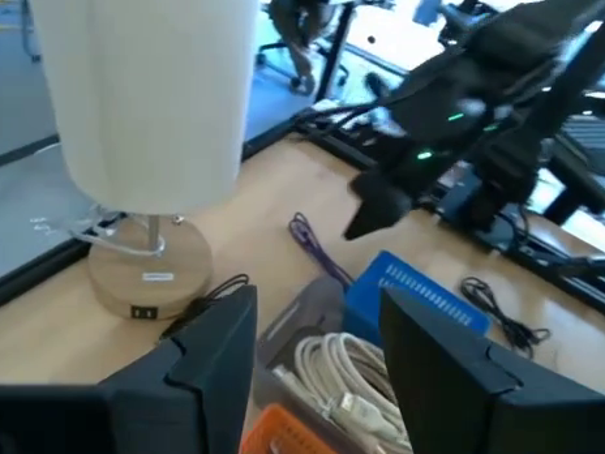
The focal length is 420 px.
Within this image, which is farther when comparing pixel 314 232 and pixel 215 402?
pixel 314 232

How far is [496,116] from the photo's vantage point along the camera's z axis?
42.0 centimetres

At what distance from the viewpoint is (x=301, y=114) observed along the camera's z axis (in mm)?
845

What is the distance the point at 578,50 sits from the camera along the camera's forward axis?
549 mm

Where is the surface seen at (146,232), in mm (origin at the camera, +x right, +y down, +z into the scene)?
(-187, 7, 494)

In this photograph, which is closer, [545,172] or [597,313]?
[597,313]

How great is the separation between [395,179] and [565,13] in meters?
0.214

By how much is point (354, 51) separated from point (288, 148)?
7.482 feet

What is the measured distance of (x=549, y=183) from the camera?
93.8cm

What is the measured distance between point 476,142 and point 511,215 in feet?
1.197

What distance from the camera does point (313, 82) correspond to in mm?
2692

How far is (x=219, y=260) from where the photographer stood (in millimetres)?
544

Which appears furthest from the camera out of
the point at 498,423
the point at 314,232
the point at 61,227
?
the point at 314,232

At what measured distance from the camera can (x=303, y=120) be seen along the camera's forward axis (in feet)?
2.716

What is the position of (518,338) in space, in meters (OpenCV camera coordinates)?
(0.285, 0.148, 0.573)

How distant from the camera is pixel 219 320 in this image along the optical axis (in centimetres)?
8.2

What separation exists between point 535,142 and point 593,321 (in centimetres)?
28.6

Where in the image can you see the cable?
(320,253)
